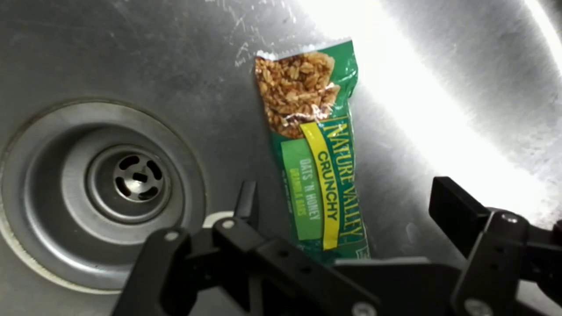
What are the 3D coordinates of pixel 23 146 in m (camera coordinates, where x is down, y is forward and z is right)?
(-0.004, 0.179, -0.146)

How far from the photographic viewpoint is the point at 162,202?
0.221m

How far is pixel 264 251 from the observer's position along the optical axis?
92mm

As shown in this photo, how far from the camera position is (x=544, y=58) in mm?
176

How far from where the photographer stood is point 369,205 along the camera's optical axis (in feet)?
0.621

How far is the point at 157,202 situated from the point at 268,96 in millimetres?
122

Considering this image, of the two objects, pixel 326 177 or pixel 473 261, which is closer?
pixel 473 261

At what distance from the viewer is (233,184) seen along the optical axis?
18.6 cm

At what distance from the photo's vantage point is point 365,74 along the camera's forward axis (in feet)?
0.571

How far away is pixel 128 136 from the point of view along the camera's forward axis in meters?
0.198

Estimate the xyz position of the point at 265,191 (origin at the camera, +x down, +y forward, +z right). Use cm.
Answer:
(2.2, 18.6, -1.1)

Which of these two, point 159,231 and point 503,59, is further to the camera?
point 503,59

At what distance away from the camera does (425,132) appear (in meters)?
0.182

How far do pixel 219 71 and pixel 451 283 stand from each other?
0.141 metres

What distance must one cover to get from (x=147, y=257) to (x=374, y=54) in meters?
0.145

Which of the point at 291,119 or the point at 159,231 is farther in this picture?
the point at 291,119

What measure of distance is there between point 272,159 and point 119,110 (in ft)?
0.291

